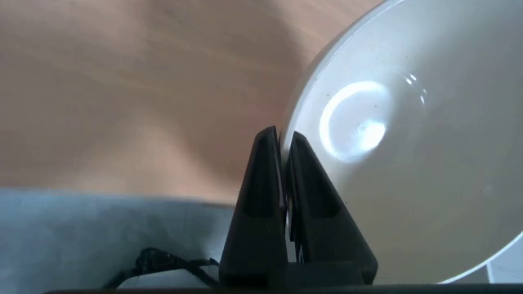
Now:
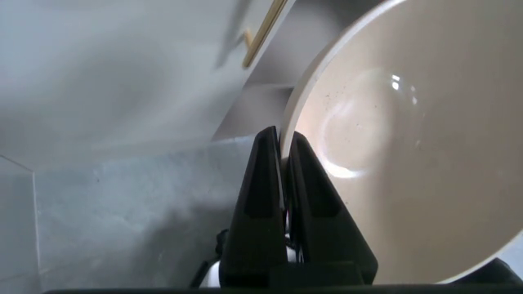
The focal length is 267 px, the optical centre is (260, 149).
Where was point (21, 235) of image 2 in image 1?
out of view
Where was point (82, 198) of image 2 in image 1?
[12, 203]
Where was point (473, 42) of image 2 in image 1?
out of view
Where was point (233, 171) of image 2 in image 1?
[175, 207]
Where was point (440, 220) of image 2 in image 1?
out of view
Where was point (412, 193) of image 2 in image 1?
out of view
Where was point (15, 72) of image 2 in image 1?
out of view
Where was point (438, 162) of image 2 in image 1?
out of view
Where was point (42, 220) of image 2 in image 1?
out of view
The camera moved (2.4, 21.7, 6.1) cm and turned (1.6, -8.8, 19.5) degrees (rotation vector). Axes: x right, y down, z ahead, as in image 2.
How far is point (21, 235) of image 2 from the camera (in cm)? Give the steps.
Same point in image 1: out of view, so can't triangulate
Estimated depth ~ 56.8 cm
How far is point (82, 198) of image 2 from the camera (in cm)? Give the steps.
Same point in image 1: (12, 203)
Lens distortion: small
Without the rotation = (12, 203) rotated by (-1.6, 8.8, -19.5) degrees = (106, 270)
Disparity in y = 270 - 198 = 72 px
Pixels from centre = 270 - 149 = 121 px
Depth = (focal length * move down - pixels from centre * move ahead) / disparity = (267 * 21.7 - 121 * 6.1) / 72 = (5793.9 - 738.1) / 72 = 5055.8 / 72 = 70.2 cm
